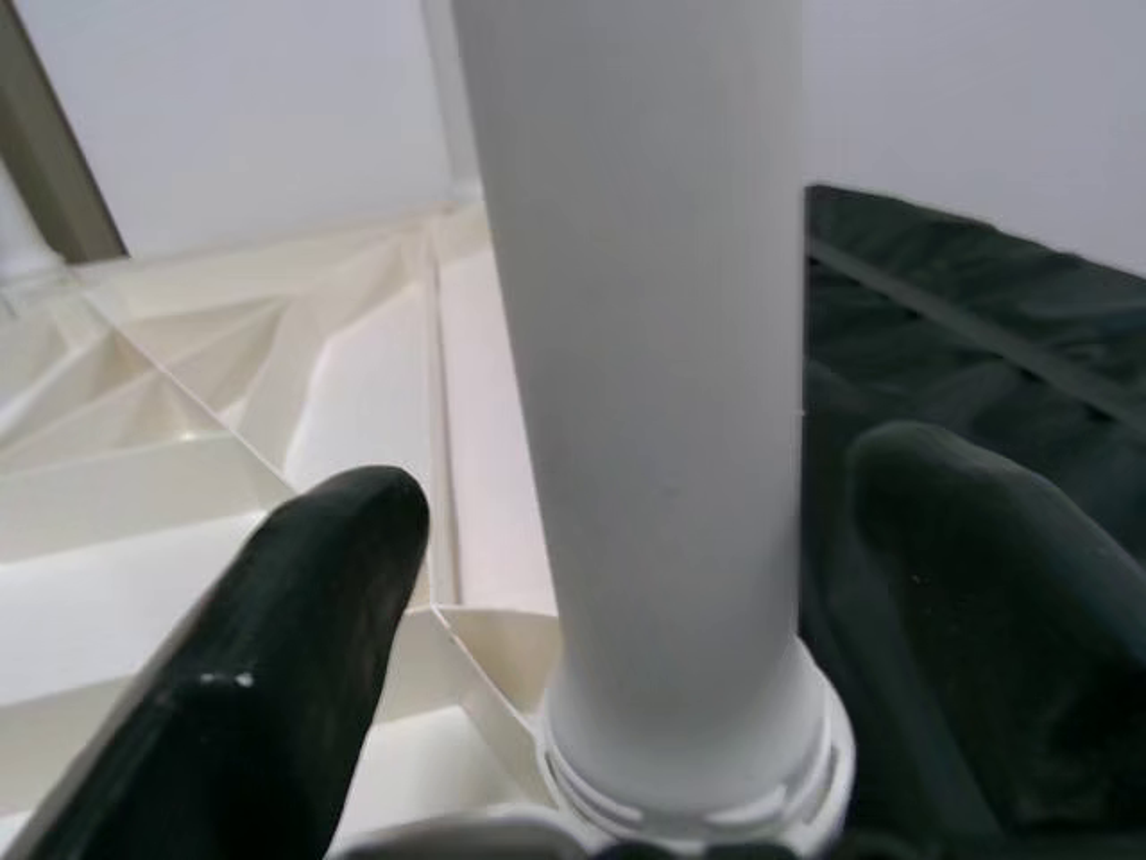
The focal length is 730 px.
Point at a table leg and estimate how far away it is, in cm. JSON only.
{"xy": [645, 359], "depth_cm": 7.1}
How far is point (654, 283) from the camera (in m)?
0.07
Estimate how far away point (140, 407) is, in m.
0.28
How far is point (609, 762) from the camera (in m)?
0.09
